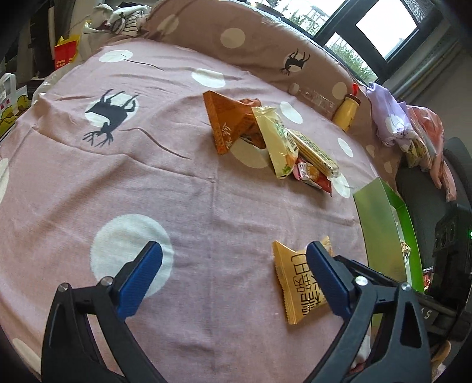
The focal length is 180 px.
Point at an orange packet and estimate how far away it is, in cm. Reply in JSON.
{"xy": [227, 121], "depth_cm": 20.0}
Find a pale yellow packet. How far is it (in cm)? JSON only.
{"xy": [277, 141], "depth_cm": 21.5}
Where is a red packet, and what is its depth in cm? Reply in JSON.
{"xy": [313, 177], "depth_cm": 24.7}
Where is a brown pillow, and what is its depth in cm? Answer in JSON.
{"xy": [251, 38], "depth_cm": 37.5}
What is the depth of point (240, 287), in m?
0.143
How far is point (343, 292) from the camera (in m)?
0.063
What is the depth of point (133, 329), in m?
0.086
